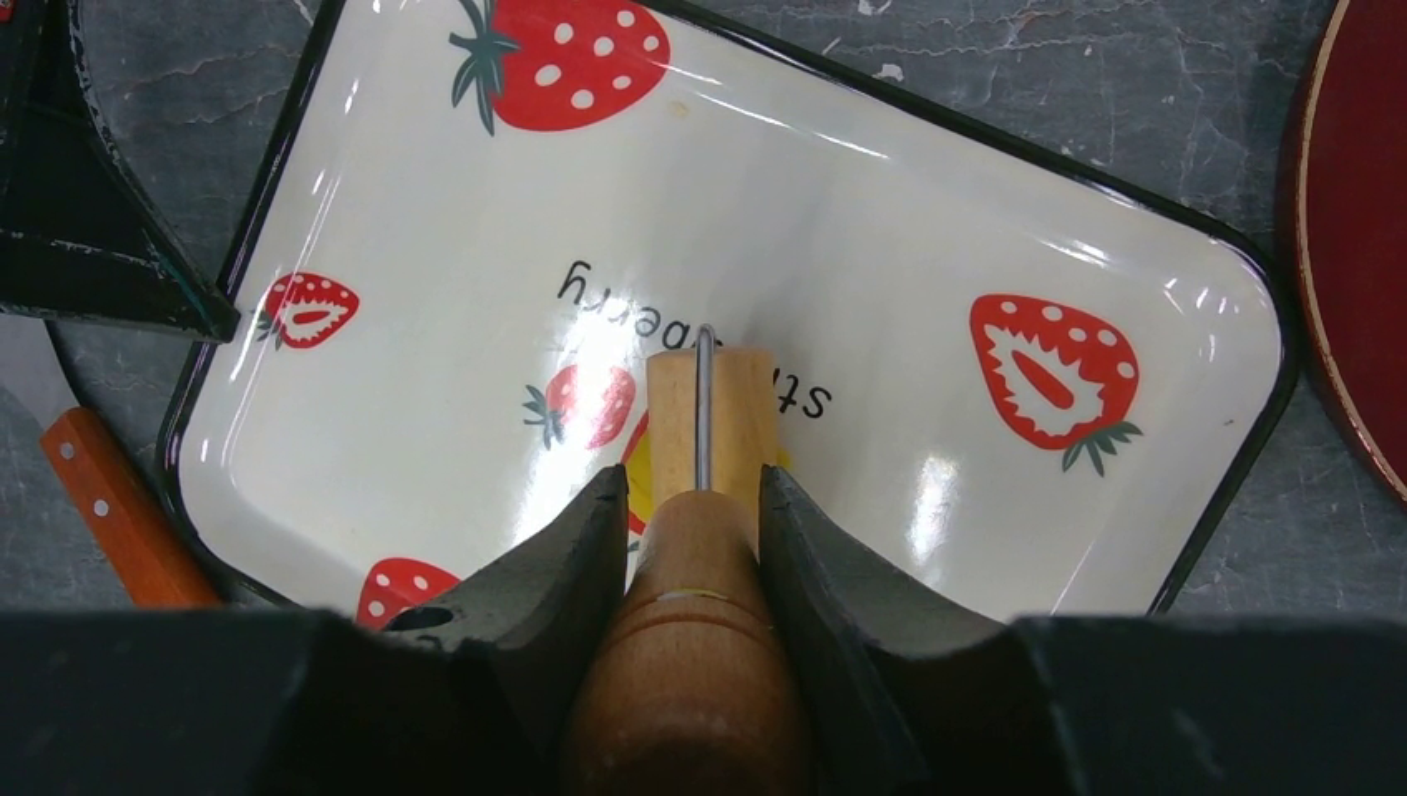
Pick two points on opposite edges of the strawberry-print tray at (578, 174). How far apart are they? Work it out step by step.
Real span ≈ 36.6 cm
Edge pixels: (244, 313), (1281, 313)
Apparent span = 1281 − 244 = 1037 px
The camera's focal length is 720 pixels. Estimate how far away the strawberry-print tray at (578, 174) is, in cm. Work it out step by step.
Depth = focal length × real span / apparent span = 720 × 36.6 / 1037 = 25.4 cm
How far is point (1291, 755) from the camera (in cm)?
3.0
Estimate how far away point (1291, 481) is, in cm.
23.2
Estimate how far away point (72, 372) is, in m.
0.310
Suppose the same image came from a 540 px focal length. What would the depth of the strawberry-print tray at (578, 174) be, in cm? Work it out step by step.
Depth = focal length × real span / apparent span = 540 × 36.6 / 1037 = 19.1 cm
